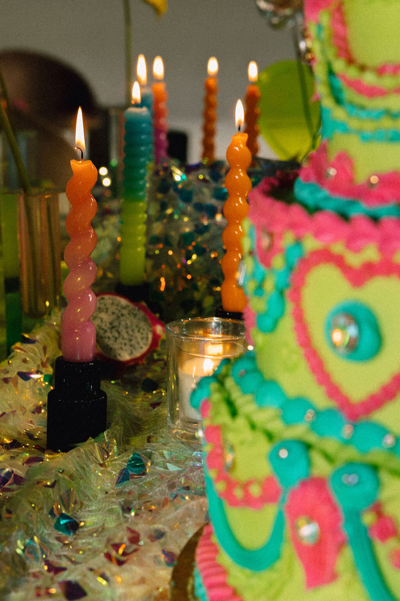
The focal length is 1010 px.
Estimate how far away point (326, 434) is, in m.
0.626
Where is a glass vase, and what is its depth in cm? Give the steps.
Position in the image: (40, 253)
Edge pixels: (39, 191), (40, 317)
Span in the image = sqrt((40 - 39)**2 + (317 - 191)**2) = 126 px
Physical span ~ 12.6 cm
Distance = focal length * physical span / span in the image = 1010 * 12.6 / 126 = 101.0 cm
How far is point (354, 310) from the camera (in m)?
0.612
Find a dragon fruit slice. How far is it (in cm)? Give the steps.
Position in the image: (125, 329)
Edge pixels: (97, 296), (148, 353)
Span in the image = sqrt((148 - 97)**2 + (353 - 296)**2) = 76 px
Physical span ~ 7.7 cm
Distance = focal length * physical span / span in the image = 1010 * 7.7 / 76 = 102.3 cm
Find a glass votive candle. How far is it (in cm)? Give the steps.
Position in the image: (195, 364)
Edge pixels: (171, 430), (213, 317)
Span in the image = sqrt((213 - 171)**2 + (430 - 317)**2) = 121 px
Physical span ~ 10.5 cm
Distance = focal length * physical span / span in the image = 1010 * 10.5 / 121 = 87.6 cm
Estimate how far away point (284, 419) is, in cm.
64.6
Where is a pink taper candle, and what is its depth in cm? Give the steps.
Position in the image: (79, 260)
Edge pixels: (77, 361), (79, 107)
Span in the image = sqrt((79 - 77)**2 + (361 - 107)**2) = 254 px
Physical span ~ 21.5 cm
Distance = focal length * physical span / span in the image = 1010 * 21.5 / 254 = 85.5 cm
